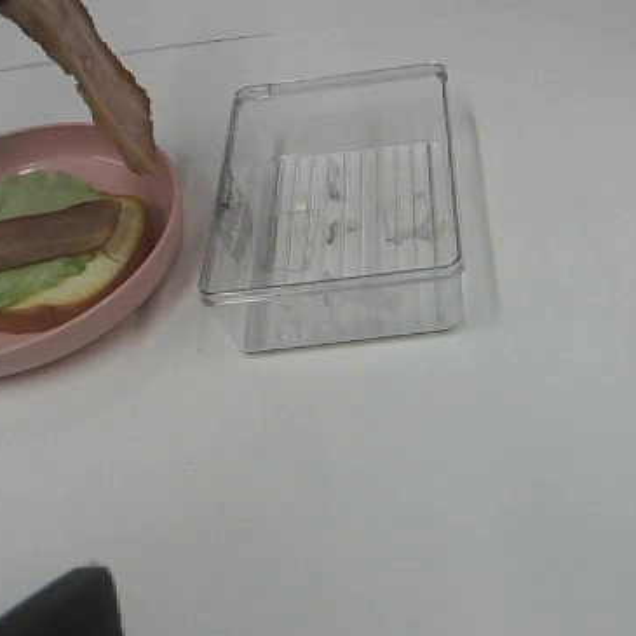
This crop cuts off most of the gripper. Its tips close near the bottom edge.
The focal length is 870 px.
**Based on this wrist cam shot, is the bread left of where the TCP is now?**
yes

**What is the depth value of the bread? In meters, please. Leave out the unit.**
0.474

